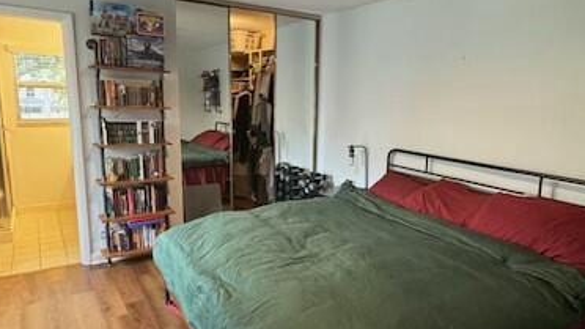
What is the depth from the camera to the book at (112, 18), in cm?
334.0
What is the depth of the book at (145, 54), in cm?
350.2
